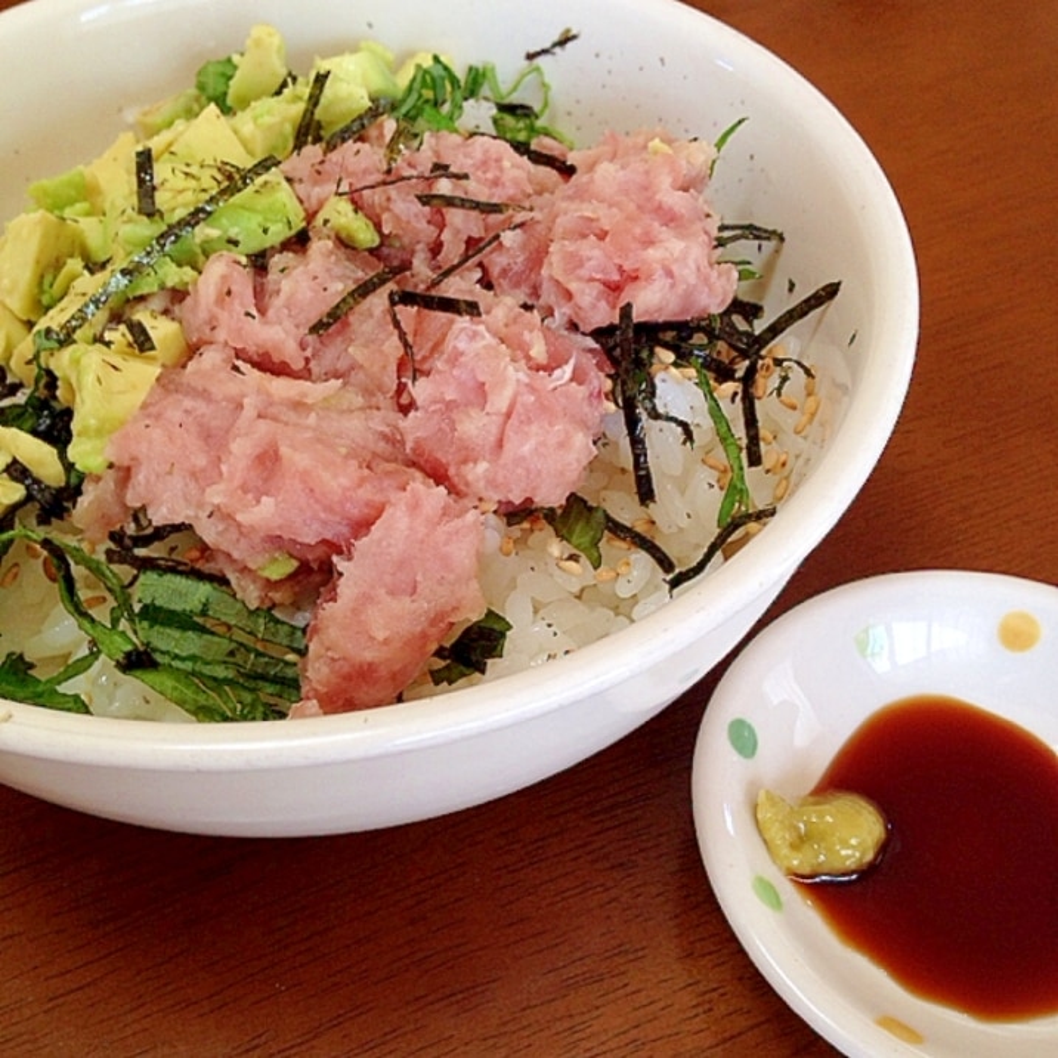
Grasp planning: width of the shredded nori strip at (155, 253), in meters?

Approx. 0.003 meters

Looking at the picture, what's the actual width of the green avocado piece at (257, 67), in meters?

Approx. 0.010 meters

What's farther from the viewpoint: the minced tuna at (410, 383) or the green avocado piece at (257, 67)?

The green avocado piece

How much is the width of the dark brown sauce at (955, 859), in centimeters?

Approx. 5.1 centimeters

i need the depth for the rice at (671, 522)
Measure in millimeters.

Approx. 313 millimeters

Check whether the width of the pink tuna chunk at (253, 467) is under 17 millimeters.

No

